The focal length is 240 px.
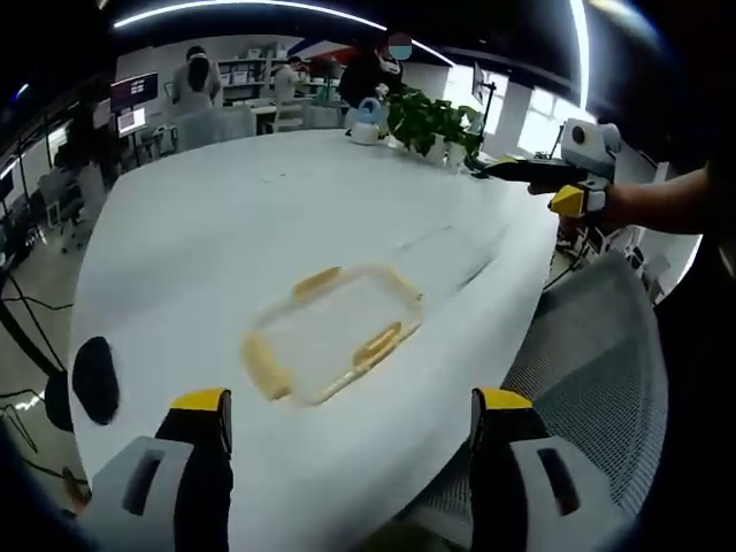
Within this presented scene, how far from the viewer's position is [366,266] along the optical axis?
1.071 ft

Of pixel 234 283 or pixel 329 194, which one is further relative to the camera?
pixel 329 194

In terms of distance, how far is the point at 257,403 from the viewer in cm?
17.3

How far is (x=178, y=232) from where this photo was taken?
1.059 ft

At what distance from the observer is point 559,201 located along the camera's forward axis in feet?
0.512

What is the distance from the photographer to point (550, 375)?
0.223 meters

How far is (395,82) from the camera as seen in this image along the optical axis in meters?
1.279

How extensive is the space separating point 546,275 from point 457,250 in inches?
9.02

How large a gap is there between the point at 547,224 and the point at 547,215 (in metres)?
0.145

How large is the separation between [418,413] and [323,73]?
4872 millimetres

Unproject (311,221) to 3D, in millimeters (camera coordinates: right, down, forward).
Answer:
(-84, -94, 392)

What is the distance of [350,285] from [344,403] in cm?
14.3

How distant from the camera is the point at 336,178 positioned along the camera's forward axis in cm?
55.3

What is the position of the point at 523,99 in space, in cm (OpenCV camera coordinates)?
(355.7, -391.5, 333.4)

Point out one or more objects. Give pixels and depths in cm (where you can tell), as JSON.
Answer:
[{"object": "potted plant", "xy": [431, 121], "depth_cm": 67.7}, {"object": "clear plastic container", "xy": [334, 334]}, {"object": "white table", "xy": [230, 230], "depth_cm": 34.4}, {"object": "grey mesh chair", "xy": [598, 368]}]

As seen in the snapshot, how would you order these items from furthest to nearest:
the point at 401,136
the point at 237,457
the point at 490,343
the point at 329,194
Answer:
the point at 401,136, the point at 329,194, the point at 490,343, the point at 237,457

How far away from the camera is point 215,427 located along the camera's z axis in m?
0.067

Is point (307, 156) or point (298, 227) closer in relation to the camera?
point (298, 227)
